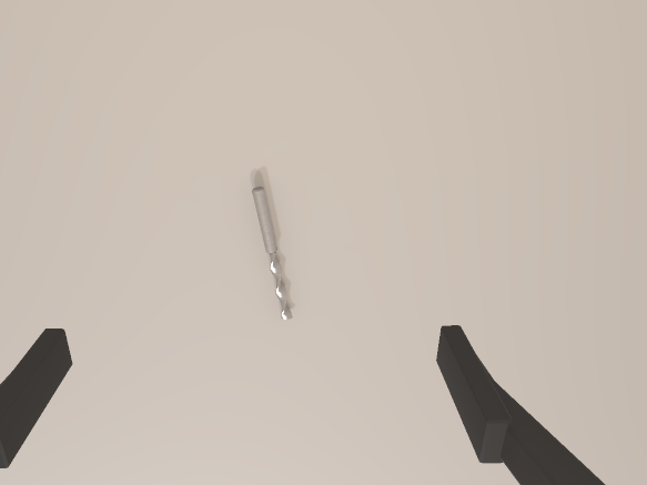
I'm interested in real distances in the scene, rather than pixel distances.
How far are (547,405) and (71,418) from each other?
215 millimetres

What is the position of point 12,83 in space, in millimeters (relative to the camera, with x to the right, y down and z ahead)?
(-98, -50, 154)

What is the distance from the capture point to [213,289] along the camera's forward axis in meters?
0.193

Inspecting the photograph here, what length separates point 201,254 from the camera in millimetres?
186

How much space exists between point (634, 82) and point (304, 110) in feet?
0.348

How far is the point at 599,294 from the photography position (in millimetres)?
206

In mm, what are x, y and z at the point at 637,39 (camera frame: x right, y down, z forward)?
(97, -63, 162)

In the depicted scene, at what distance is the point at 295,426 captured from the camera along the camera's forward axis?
9.04 inches

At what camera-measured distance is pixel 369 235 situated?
0.187m

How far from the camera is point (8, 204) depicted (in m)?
0.172

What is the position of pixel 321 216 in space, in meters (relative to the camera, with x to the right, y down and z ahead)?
(-0.001, -0.009, 0.182)

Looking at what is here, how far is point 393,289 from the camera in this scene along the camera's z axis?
0.651 ft

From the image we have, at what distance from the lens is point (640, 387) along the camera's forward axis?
0.758 feet

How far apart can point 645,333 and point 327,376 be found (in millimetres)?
134

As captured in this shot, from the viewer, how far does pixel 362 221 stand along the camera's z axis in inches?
7.25
